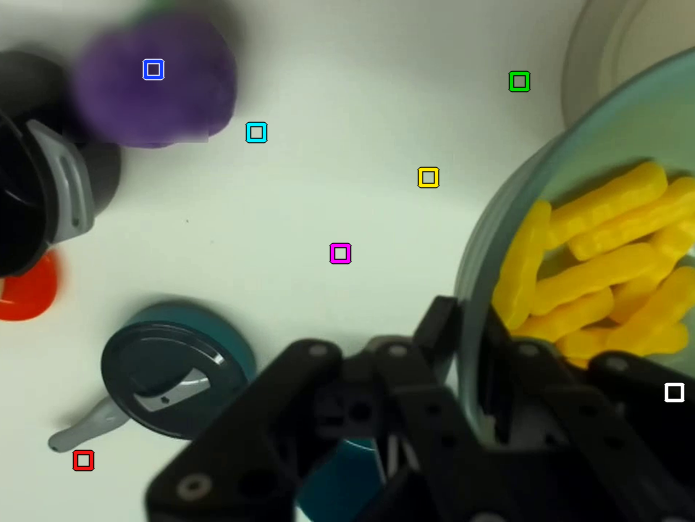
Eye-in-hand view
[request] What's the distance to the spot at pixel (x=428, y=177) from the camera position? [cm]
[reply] ~33 cm
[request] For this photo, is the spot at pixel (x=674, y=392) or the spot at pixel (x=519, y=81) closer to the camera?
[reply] The spot at pixel (x=674, y=392)
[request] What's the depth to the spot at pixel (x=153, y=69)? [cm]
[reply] ~26 cm
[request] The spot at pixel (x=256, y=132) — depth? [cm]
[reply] ~33 cm
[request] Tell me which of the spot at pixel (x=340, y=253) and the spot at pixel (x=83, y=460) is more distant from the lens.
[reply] The spot at pixel (x=83, y=460)
